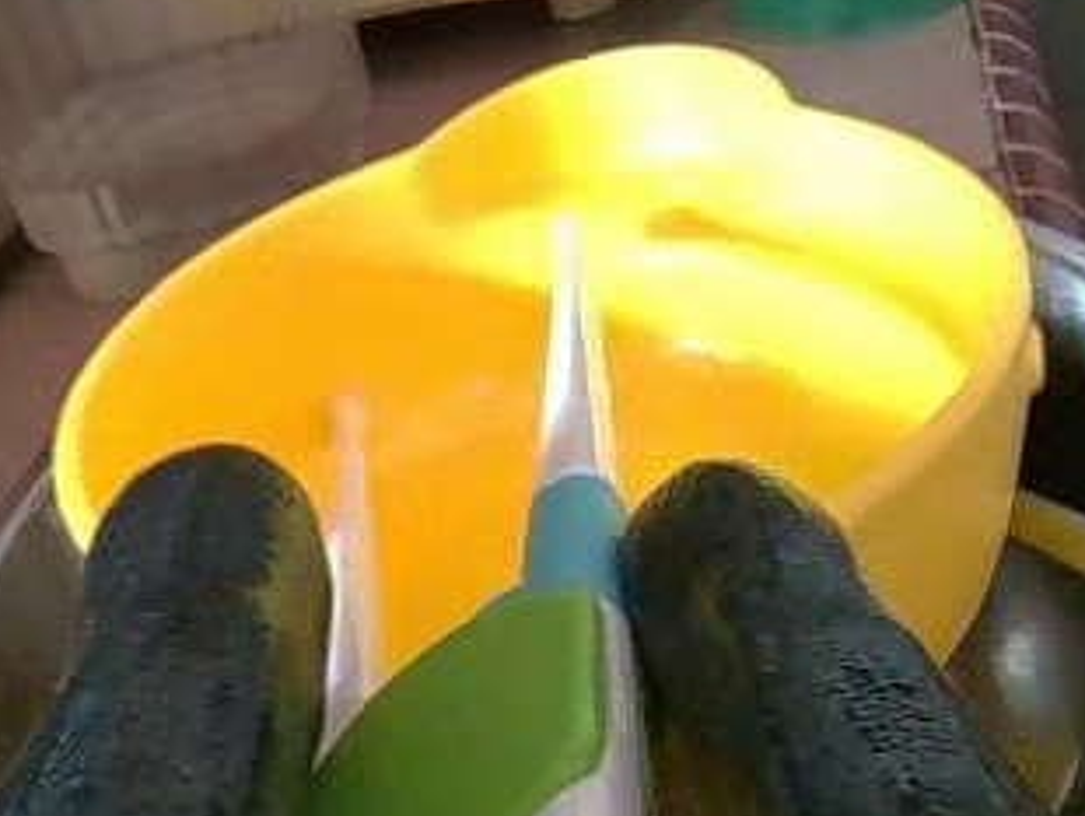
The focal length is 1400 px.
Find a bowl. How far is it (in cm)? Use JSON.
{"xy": [803, 274], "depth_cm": 18.8}
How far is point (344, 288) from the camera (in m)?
0.21
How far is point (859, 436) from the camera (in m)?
0.18
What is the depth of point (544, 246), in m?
0.21
